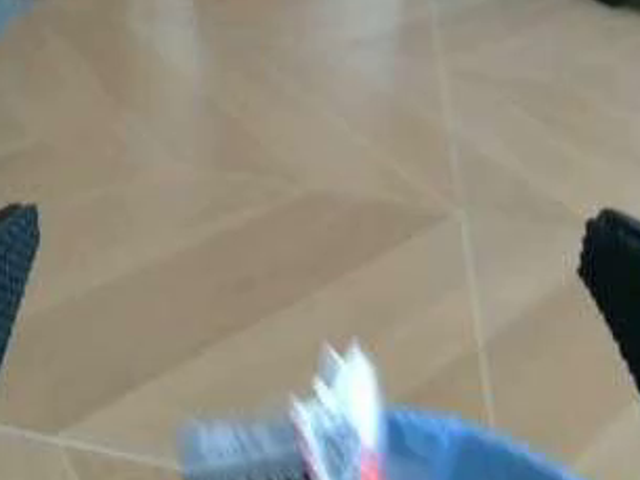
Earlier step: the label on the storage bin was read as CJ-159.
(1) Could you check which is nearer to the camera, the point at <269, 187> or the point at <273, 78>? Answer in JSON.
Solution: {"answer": "point at <269, 187>"}
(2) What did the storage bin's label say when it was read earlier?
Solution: CJ-159
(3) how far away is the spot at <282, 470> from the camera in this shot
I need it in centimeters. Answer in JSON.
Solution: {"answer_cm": 20.1}
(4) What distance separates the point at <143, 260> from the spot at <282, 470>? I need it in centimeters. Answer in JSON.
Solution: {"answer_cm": 61.2}
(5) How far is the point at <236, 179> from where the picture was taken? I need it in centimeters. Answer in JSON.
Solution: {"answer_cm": 91.9}
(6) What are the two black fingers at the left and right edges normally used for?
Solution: Gripping and picking up objects
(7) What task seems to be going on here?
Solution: The gripper seems to be moving over a tiled floor near a blue object and some white and grey items.
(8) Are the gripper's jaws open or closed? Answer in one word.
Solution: Open
